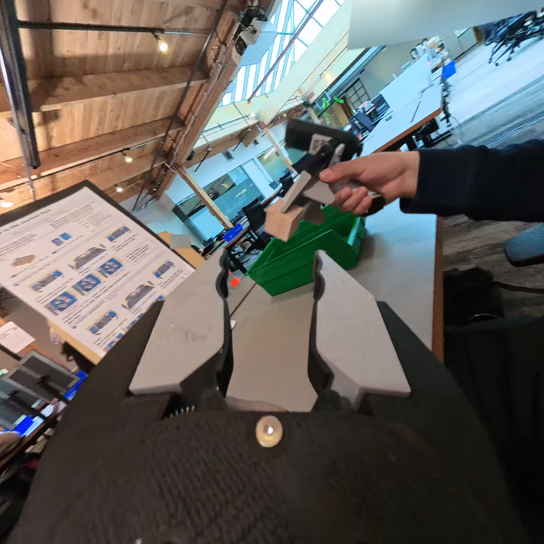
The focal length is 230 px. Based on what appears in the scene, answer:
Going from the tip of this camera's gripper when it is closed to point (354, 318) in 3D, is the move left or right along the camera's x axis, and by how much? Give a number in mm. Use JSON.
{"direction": "right", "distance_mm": 31}

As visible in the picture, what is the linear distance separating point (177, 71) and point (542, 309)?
532.6cm

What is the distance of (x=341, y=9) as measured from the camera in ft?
16.044

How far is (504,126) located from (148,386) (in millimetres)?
3545

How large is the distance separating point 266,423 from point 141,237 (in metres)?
0.669

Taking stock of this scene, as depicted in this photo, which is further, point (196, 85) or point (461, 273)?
point (196, 85)

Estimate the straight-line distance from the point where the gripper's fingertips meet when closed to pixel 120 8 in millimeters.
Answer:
4093

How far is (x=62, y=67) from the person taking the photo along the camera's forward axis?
2606 mm

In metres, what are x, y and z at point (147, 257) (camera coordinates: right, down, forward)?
(-0.324, -0.037, 0.594)

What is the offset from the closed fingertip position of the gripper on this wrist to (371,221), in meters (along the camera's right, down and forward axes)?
(0.270, -0.122, 0.466)

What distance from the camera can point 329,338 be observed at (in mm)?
76

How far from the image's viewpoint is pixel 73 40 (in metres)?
2.459

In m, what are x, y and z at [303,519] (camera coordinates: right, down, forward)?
(0.005, 0.042, 0.039)

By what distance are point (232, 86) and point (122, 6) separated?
2368 millimetres

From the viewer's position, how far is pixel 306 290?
21.63 inches

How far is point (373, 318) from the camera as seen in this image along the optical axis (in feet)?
0.275

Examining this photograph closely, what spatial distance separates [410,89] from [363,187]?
364.1 centimetres

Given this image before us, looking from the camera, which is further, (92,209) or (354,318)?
(92,209)

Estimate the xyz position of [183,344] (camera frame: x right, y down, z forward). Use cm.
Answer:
(-2.9, 2.3, 7.4)

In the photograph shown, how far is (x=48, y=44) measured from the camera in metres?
2.328

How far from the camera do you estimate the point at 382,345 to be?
74 millimetres

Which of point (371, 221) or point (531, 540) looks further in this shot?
point (371, 221)

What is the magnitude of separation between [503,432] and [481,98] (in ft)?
16.720

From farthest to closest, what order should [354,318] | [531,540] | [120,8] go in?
[120,8] → [531,540] → [354,318]

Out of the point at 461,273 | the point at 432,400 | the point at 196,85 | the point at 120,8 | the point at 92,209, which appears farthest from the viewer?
the point at 196,85

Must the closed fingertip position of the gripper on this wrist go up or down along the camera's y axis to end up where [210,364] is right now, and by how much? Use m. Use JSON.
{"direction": "down", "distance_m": 0.042}

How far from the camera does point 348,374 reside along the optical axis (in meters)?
0.065
